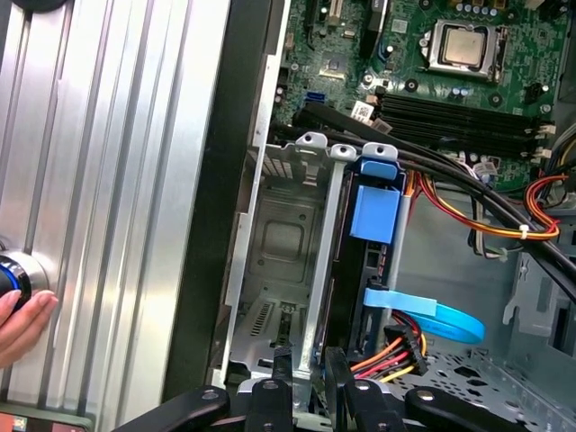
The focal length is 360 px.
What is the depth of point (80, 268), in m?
0.344
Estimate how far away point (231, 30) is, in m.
0.162
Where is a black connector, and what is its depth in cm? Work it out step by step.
Position in the image: (392, 332)
Opposite edges: (395, 325), (420, 375)
Size in pixels = sqrt((420 - 395)^2 + (375 - 325)^2) = 56 px
Real size: about 2.6 cm
Depth = focal length * real size / size in pixels = 360 * 2.6 / 56 = 16.7 cm
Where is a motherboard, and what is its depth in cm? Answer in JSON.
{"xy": [454, 76], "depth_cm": 31.4}
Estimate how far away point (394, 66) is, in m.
0.315
